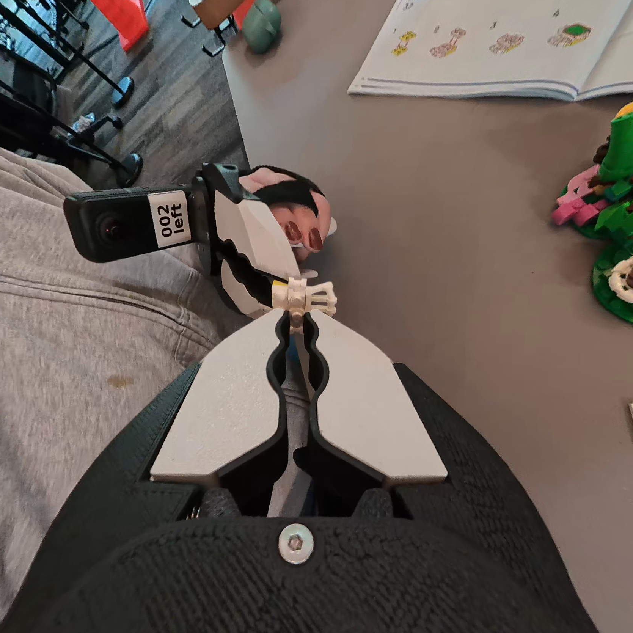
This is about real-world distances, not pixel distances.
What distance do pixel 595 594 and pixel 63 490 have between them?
30.1cm

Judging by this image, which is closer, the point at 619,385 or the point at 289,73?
the point at 619,385

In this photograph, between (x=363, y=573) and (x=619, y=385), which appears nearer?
(x=363, y=573)

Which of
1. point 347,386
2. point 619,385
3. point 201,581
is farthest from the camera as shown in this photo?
point 619,385

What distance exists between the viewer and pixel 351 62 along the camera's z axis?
1.124ft

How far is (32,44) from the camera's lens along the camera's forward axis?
10.226 feet

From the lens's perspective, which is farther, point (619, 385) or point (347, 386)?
point (619, 385)

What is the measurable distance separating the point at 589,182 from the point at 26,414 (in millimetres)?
368

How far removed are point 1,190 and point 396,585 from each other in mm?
346

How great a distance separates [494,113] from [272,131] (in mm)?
231

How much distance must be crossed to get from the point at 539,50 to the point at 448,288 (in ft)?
0.613

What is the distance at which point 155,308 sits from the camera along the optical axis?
0.813ft

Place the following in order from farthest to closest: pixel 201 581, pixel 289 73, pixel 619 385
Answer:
pixel 289 73, pixel 619 385, pixel 201 581

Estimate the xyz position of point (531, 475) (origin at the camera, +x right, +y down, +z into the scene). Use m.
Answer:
(0.130, 0.098, 0.189)

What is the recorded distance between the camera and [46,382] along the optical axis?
18.3 centimetres

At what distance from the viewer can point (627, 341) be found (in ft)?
0.619

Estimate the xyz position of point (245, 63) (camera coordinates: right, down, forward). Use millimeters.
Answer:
(-99, -342, 431)

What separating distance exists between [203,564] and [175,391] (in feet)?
0.152

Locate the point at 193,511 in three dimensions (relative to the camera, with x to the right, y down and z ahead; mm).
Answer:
(-24, 38, 56)

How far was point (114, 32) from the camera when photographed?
8.768ft

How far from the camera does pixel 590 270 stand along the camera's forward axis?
20.5 cm

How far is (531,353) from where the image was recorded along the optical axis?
0.677 feet

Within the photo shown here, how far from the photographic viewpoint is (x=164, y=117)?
1.944m
